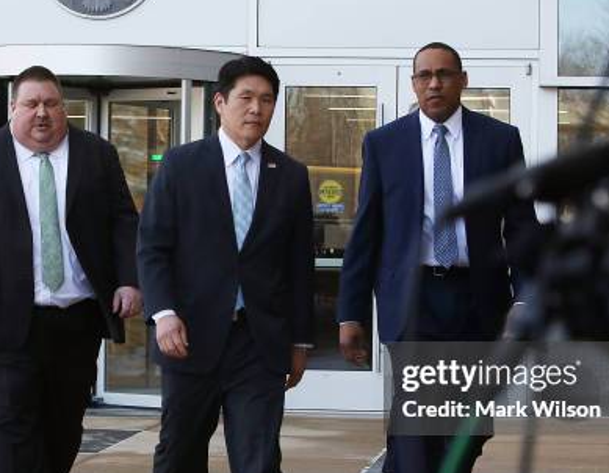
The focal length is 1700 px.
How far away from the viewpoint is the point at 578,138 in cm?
219

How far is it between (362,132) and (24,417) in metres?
5.84

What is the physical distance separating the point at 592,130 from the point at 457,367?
12.4 ft

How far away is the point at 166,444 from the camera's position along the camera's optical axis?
590 cm

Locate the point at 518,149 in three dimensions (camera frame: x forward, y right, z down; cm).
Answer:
(626, 79, -32)

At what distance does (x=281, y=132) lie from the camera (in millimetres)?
12123

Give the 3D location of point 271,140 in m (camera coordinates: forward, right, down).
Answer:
(12.16, -0.24, -0.69)

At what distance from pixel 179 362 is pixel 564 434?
200 inches

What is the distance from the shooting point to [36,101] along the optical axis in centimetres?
679

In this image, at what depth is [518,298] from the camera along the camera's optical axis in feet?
20.7

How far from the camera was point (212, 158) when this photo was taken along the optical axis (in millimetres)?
5977

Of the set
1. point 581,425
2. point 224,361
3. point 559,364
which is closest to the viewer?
point 224,361

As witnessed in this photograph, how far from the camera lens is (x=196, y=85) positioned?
12016 millimetres

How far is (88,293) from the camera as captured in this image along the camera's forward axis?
680 cm

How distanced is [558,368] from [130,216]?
2860 millimetres

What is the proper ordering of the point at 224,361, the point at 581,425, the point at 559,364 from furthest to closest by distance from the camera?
the point at 581,425
the point at 559,364
the point at 224,361

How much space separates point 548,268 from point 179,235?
4.05 meters

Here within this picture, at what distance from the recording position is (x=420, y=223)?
239 inches

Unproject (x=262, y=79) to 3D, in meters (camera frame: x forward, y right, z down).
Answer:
(5.95, -0.15, -0.55)

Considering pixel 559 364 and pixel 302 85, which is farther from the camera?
pixel 302 85

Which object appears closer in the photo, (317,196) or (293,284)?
(293,284)

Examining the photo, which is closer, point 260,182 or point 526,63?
point 260,182

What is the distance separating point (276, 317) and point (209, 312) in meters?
0.24
